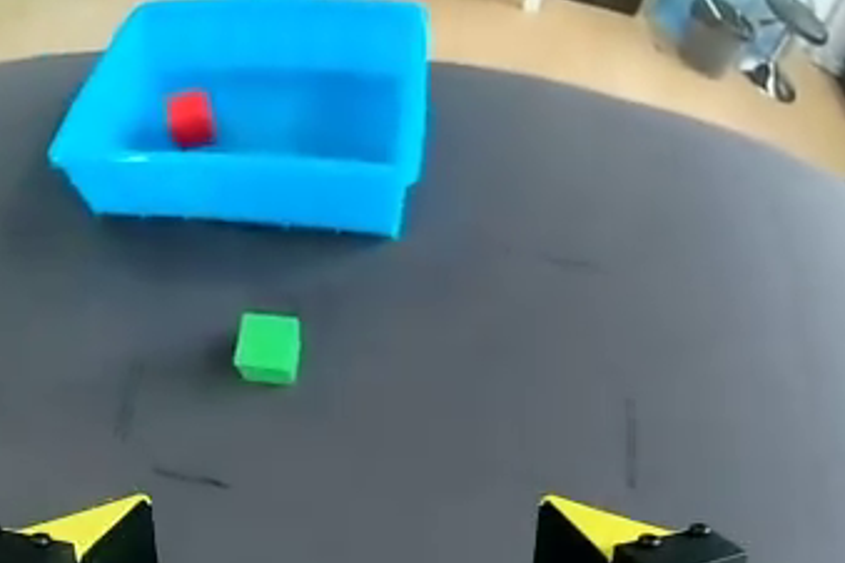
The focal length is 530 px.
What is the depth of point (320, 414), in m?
0.292
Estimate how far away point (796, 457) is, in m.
0.277
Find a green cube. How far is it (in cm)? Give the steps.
Position in the image: (265, 350)
Endpoints: (233, 348), (302, 348)
Span in the image = 302 - 233 = 69 px
Actual span ≈ 3.7 cm
Distance = focal length * actual span / span in the image = 530 * 3.7 / 69 = 28.4 cm
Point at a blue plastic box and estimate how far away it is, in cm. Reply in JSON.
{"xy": [250, 193], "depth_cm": 30.0}
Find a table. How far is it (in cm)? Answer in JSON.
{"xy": [639, 317], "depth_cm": 31.7}
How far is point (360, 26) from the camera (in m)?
0.345
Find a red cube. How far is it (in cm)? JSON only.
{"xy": [190, 118], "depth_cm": 33.4}
